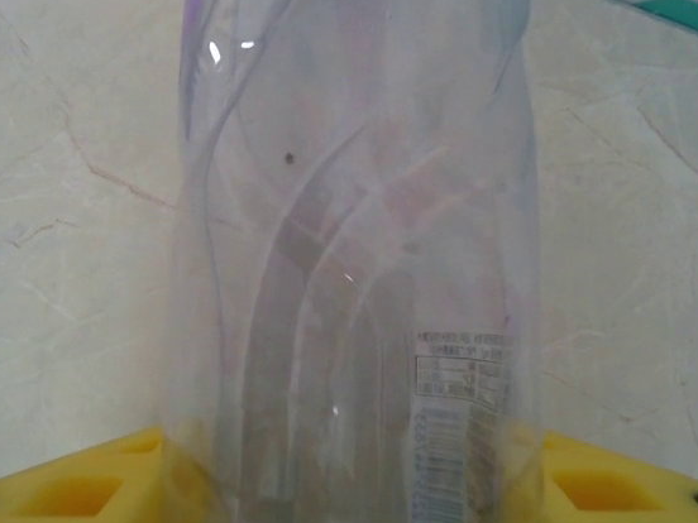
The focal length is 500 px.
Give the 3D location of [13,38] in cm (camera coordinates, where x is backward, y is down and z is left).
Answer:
(-11.1, -5.2, 7.8)

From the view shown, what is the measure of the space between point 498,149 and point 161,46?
8.2 cm

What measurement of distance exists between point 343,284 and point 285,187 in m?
0.025

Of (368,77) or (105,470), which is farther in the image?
(368,77)

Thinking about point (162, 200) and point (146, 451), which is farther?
point (162, 200)

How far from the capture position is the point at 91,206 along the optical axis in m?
0.105

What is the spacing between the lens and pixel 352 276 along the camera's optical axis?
103 millimetres

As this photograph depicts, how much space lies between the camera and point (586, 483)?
7.1 cm

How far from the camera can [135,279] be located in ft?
0.338

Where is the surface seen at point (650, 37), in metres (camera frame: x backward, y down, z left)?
(-0.124, -0.055, -0.074)

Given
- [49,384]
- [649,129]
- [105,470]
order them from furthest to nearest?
[649,129] > [49,384] > [105,470]

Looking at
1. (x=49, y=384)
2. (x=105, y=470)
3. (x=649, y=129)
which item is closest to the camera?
(x=105, y=470)

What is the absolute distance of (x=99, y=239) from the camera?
4.09 inches

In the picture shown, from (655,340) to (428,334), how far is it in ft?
0.164

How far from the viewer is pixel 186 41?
11.4cm

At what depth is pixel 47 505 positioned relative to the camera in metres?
0.065

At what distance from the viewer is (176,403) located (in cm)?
9.9

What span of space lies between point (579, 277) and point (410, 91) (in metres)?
0.056

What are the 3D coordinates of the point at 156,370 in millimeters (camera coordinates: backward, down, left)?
(-100, 22, 40)

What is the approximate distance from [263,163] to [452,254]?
46 millimetres

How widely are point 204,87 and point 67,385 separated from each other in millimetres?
71

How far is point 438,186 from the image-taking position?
111 millimetres

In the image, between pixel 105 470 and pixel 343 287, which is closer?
pixel 105 470
